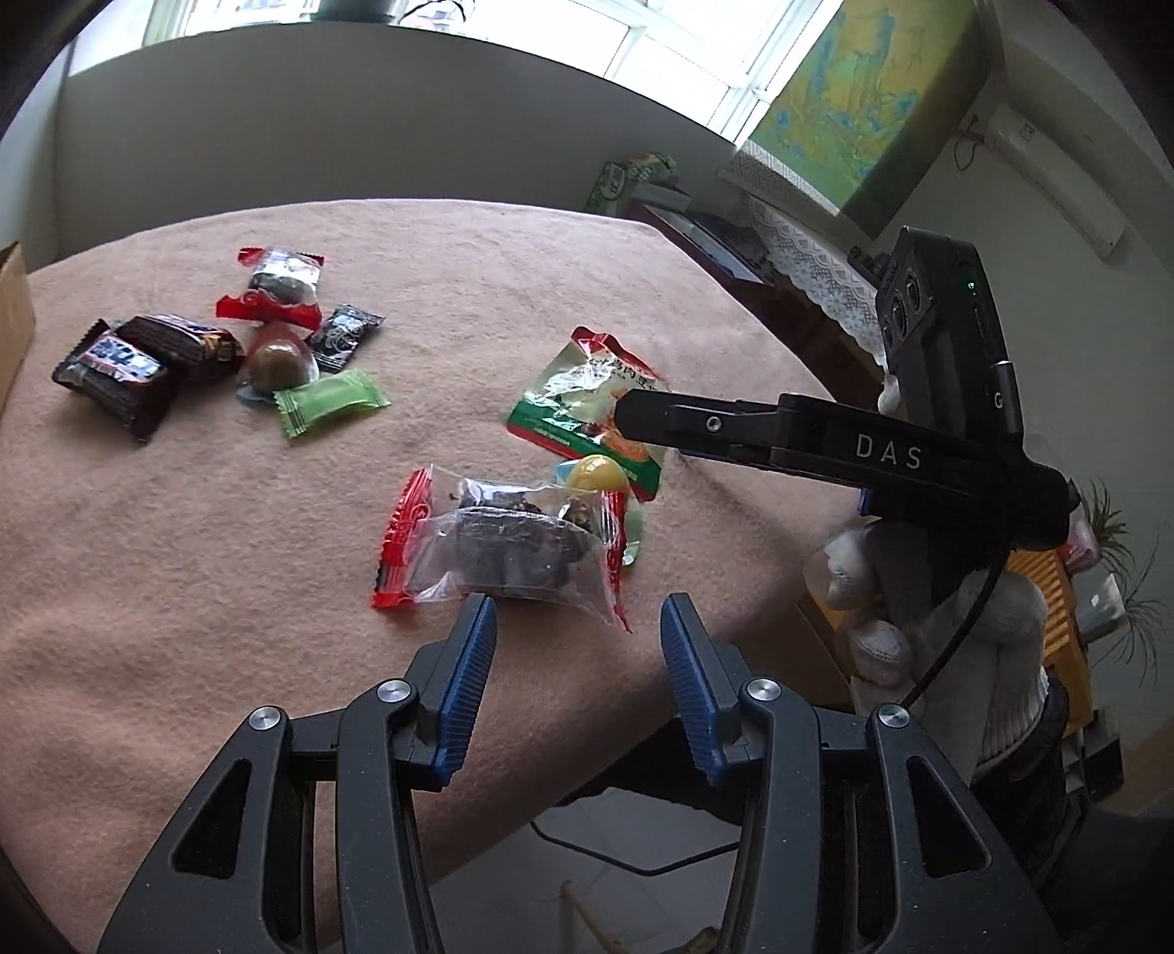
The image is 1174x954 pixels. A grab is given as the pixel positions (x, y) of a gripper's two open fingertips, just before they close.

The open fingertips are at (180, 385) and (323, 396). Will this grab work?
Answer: No

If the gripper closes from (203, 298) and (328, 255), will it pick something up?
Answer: No

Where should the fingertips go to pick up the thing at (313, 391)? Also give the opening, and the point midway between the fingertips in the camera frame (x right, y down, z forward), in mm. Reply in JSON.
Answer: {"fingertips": [[213, 319], [349, 276]], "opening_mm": 83, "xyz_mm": [-154, -101, 183]}

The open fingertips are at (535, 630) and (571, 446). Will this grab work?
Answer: Yes

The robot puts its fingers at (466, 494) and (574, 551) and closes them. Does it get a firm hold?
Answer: No

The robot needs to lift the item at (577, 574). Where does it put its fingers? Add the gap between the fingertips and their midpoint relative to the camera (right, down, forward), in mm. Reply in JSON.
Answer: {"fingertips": [[411, 467], [630, 575]], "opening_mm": 90, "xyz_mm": [-21, 12, 161]}

